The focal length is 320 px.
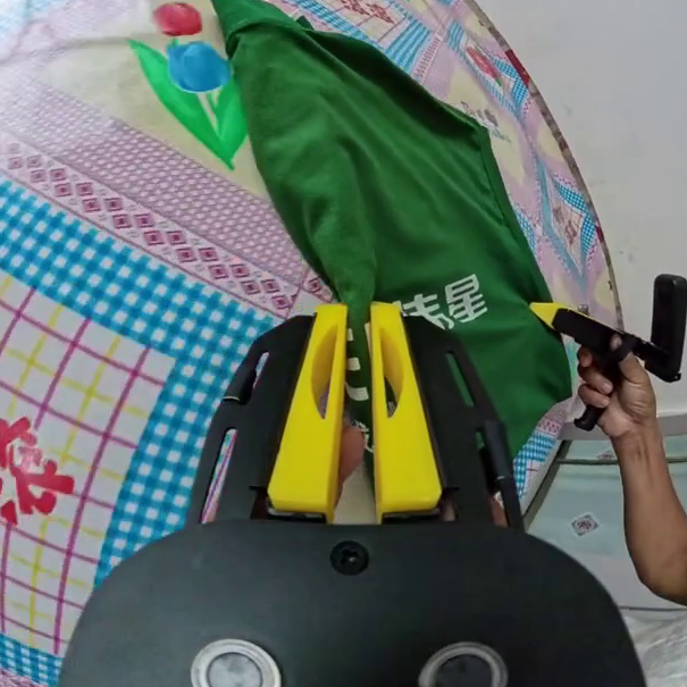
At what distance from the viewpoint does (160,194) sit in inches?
5.99

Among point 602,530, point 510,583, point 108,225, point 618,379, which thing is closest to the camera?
point 510,583

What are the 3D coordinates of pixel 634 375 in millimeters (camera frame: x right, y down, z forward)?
(280, 38, 232)

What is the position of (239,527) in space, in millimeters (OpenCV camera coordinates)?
(-20, 35, 54)

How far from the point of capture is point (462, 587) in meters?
0.04

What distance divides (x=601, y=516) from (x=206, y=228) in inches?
94.78

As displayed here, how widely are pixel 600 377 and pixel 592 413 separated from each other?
4.0 centimetres

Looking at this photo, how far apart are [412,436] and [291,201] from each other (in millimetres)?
161

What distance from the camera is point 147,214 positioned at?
149mm

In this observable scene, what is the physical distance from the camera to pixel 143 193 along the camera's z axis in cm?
14.7

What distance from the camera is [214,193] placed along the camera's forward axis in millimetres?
169

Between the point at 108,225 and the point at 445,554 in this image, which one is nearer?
the point at 445,554

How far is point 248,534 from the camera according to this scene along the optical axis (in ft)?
0.17

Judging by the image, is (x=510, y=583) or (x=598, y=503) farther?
(x=598, y=503)

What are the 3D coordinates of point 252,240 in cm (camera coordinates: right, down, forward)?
(-5.5, -6.1, 18.1)

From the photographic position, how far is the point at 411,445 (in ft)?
0.24

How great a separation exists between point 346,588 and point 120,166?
0.21 metres

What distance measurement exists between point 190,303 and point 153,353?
0.108 ft

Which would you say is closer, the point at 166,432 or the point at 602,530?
the point at 166,432

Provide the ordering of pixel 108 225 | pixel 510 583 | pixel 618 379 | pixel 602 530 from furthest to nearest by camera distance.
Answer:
pixel 602 530
pixel 618 379
pixel 108 225
pixel 510 583

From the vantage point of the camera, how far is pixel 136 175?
144 millimetres

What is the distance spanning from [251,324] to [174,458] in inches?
3.33

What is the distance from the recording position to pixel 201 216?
6.49 inches
